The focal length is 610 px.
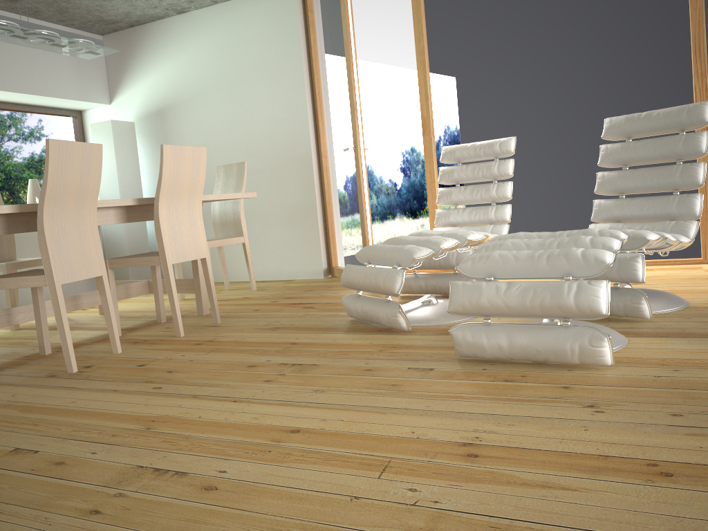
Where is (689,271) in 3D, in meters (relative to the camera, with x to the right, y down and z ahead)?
(2.11, 0.15, 3.85)

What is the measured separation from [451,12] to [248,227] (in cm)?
247

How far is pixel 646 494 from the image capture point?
122cm

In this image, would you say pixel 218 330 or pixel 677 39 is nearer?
pixel 218 330

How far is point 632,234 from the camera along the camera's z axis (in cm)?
268

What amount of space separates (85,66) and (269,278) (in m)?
2.68

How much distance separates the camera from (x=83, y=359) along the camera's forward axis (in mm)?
2938

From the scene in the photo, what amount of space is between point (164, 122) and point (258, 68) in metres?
1.13

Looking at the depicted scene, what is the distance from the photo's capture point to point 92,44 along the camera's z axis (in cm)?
376

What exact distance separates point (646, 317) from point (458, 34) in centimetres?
282

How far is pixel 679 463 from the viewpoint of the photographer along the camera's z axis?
52.8 inches

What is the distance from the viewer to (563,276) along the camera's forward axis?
7.05 ft

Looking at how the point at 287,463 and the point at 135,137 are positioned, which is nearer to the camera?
the point at 287,463

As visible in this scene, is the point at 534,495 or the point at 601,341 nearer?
the point at 534,495

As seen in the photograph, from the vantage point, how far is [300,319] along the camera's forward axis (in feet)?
11.3

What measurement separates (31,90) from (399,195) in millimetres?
22763

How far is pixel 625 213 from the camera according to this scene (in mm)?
3205

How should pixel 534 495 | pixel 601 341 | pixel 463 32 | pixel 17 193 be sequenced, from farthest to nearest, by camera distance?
pixel 17 193 > pixel 463 32 > pixel 601 341 > pixel 534 495

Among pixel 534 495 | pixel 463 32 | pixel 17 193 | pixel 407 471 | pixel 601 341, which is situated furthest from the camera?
pixel 17 193

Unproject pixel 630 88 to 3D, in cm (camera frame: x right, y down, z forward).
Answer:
(189, -109, 419)

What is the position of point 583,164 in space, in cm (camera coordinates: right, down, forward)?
(163, -59, 437)

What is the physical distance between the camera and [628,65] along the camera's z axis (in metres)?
4.18

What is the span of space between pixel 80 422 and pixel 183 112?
4120 millimetres
